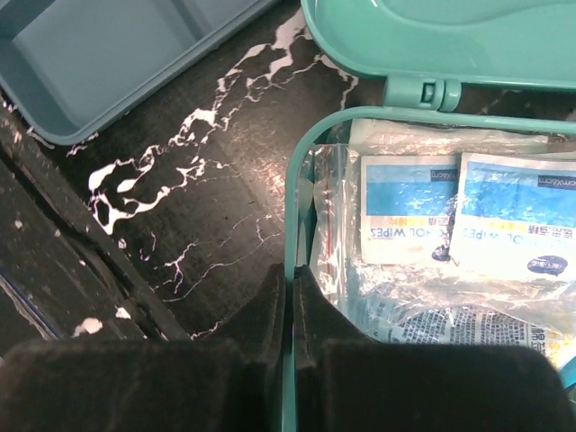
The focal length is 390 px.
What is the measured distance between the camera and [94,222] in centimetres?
27.2

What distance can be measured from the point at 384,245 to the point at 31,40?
243mm

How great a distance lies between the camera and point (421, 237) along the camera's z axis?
16.1cm

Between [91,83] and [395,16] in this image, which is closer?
[395,16]

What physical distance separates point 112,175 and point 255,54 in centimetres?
12.2

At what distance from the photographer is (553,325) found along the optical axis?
0.17m

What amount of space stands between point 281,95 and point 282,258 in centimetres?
10.4

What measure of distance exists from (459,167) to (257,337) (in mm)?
115

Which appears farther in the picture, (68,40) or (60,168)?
(60,168)

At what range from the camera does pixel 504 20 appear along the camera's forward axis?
112 millimetres

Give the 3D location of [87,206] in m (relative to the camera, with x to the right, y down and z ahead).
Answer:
(-0.137, -0.006, 0.269)

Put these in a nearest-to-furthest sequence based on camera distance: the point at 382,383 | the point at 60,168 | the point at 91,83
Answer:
the point at 382,383 → the point at 91,83 → the point at 60,168

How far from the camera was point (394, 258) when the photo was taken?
164mm

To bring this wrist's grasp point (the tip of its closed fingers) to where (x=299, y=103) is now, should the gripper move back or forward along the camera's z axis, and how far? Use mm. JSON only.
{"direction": "forward", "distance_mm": 81}

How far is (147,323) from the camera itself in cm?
29.2

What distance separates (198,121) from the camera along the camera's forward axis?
241 mm

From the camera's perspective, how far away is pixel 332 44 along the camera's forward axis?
0.12 m

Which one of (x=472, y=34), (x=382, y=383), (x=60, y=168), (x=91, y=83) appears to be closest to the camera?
(x=382, y=383)

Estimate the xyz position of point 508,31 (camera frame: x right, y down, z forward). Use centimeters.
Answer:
(6.5, -5.4, 11.2)

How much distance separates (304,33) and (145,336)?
24.0 cm

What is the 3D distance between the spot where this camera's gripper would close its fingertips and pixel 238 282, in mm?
128

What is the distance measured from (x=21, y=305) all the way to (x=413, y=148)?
0.998ft

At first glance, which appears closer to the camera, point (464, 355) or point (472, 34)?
point (464, 355)

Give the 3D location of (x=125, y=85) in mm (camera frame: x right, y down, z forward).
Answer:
(-99, -80, 240)

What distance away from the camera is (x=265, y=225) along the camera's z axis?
0.835 feet

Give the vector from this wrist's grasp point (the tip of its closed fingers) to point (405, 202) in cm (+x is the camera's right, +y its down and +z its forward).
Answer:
(4.7, -2.6, 0.9)

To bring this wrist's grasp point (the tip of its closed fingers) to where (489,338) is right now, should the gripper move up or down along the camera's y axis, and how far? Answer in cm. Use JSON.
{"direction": "down", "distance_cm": 3.3}
